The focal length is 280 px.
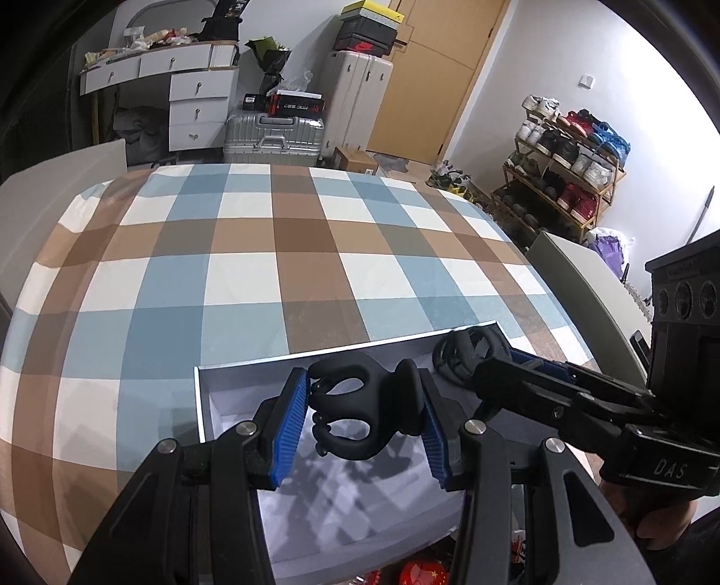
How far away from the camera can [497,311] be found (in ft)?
0.959

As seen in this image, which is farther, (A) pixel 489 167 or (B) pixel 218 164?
(A) pixel 489 167

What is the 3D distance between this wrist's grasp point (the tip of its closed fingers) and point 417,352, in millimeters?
49

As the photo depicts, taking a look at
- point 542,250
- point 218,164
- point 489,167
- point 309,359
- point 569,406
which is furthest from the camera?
point 489,167

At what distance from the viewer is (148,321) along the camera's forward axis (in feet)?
0.545

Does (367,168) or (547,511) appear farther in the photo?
(367,168)

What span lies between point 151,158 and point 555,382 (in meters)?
1.846

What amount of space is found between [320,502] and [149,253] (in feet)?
0.837

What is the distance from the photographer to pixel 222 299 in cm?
20.1

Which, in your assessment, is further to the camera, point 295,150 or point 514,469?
point 295,150

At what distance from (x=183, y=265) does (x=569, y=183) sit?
5.195 feet

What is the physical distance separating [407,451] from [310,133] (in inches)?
52.65

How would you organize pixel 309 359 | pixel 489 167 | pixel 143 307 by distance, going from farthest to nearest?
pixel 489 167, pixel 143 307, pixel 309 359

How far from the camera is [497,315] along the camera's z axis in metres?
0.288

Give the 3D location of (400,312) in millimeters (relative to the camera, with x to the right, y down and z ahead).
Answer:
(36, 4, 247)

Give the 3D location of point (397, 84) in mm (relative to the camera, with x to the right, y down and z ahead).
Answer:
(273, -1648, 1540)

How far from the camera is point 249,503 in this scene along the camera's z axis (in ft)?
0.155

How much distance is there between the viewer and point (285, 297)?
0.221m

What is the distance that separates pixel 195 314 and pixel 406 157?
7.732 feet

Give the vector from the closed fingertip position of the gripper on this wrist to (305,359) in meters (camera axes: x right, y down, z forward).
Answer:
(-0.024, -0.012, -0.008)

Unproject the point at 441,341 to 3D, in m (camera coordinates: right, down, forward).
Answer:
(0.049, 0.020, 0.160)

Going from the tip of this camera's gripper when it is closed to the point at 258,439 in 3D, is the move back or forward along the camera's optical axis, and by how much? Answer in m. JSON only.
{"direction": "back", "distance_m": 0.059}

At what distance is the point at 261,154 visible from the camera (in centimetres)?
109.6

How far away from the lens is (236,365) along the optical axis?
4.35 inches

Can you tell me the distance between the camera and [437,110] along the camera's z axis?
1778 mm

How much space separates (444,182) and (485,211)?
0.335 m

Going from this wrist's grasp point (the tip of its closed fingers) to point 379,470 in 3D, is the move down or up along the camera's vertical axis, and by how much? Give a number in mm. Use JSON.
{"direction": "down", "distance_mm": 65}
